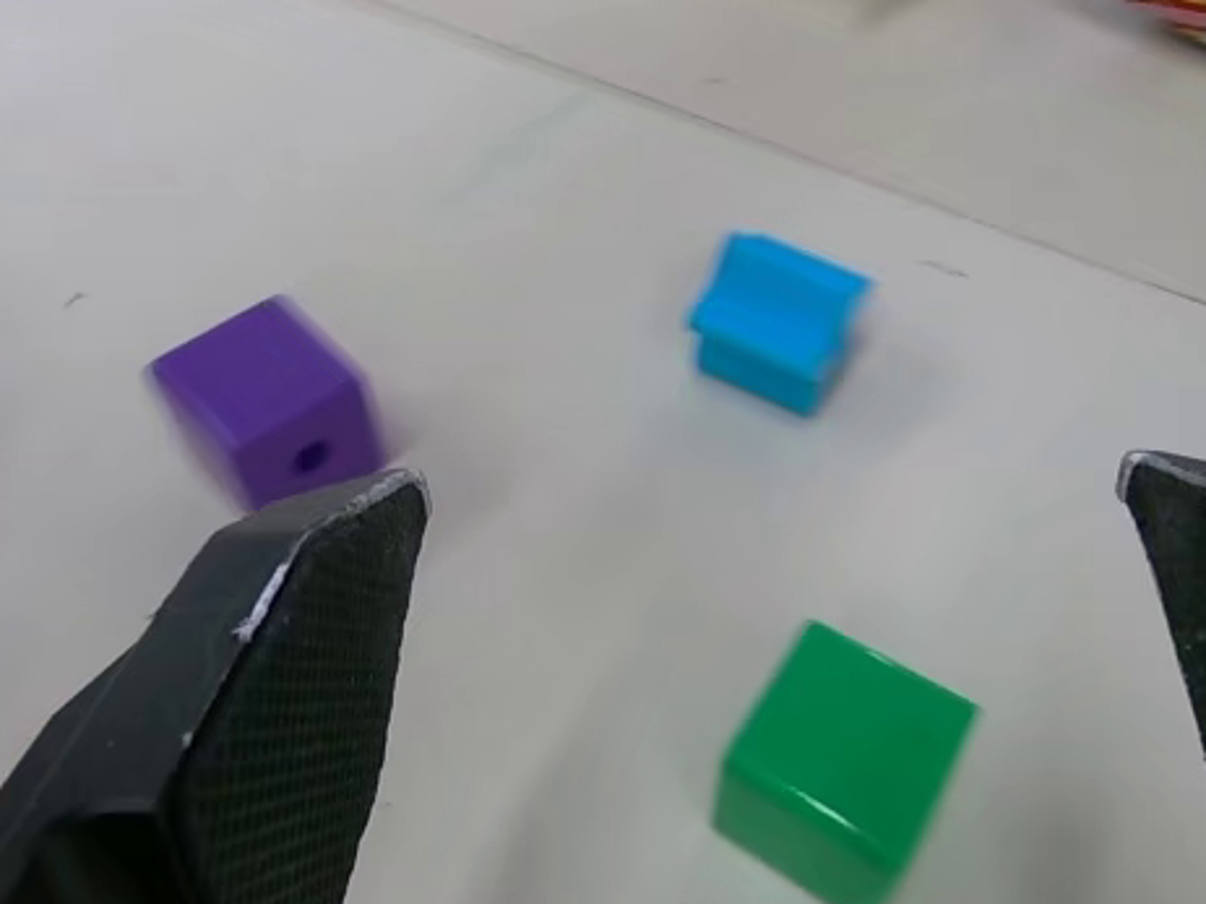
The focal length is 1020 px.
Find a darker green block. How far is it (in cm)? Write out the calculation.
Pixel: (847, 764)
Opposite edges: (782, 873), (895, 661)
Size in the image = √((895 - 782)² + (873 - 661)²) = 240 px
Actual size ≈ 3.6 cm
Depth = focal length · actual size / size in the image = 1020 · 3.6 / 240 = 15.3 cm
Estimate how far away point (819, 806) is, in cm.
13.8
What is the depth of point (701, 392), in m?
0.226
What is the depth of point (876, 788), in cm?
13.9
